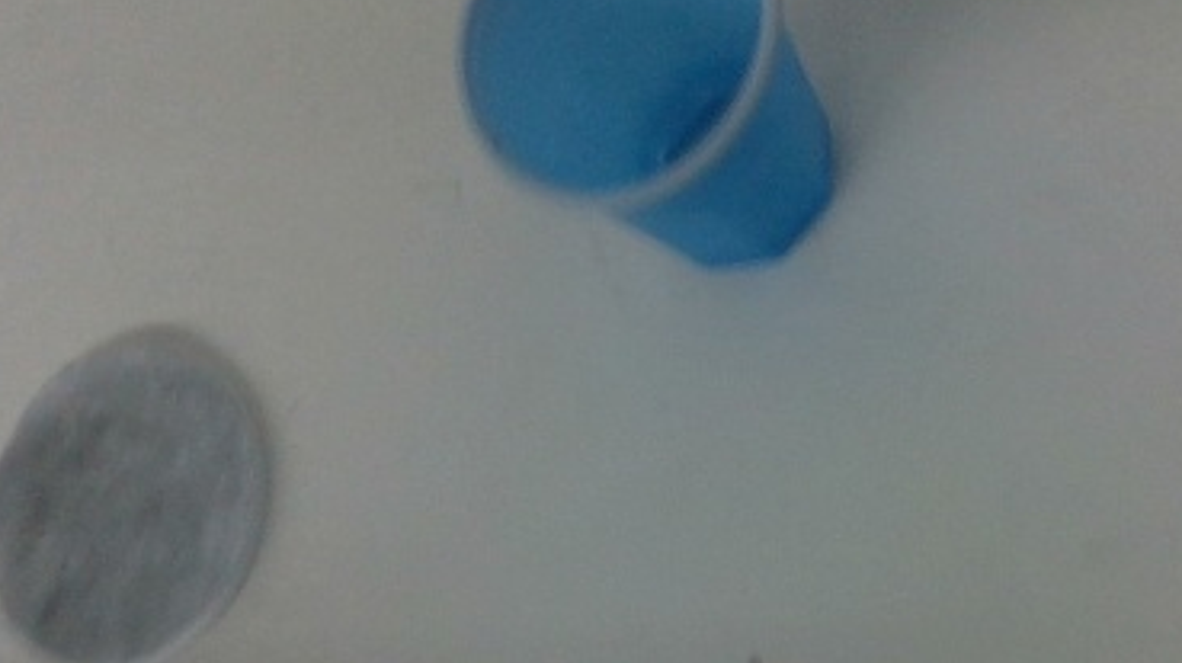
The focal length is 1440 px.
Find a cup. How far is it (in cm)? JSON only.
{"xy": [645, 94], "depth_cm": 34.3}
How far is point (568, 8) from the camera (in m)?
0.313
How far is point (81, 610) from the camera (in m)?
0.411
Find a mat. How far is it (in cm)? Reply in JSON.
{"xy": [132, 494], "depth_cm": 41.2}
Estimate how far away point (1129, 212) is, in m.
0.334
